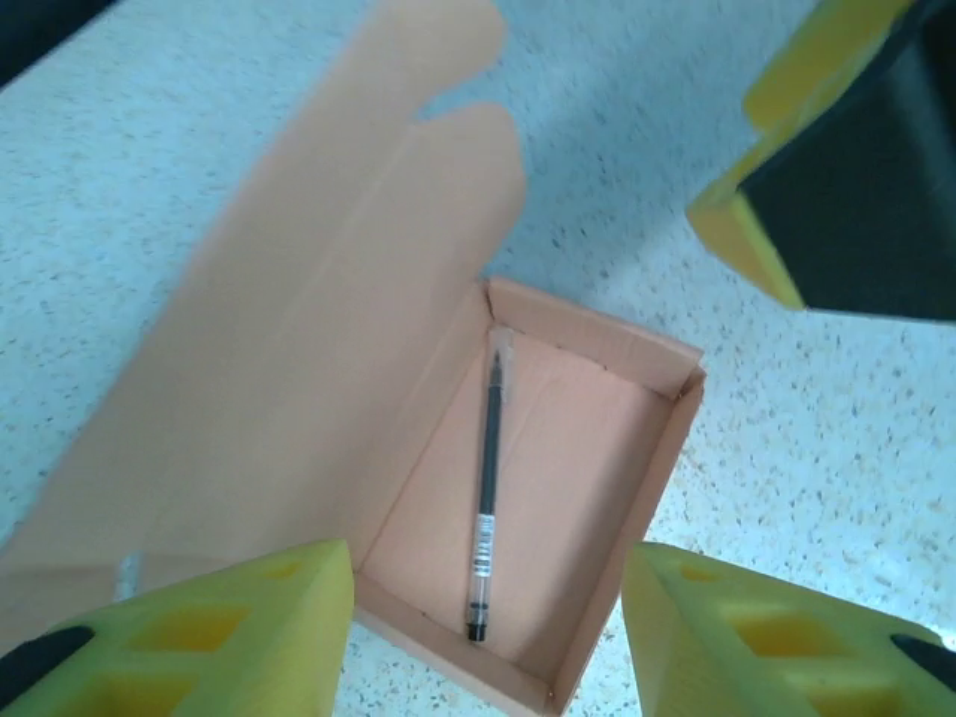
Suppose I flip the picture like a mirror. Where does the lid at (299, 344) land relative to the pen at (486, 493): left or right?
Right.

If the lid at (299, 344) drifted to the left in the image and the pen at (486, 493) didn't move, would the two get closer horizontally?
No.

Turn the image upside down: which of the pen at (486, 493) or the lid at (299, 344) would now appear higher?
The pen.

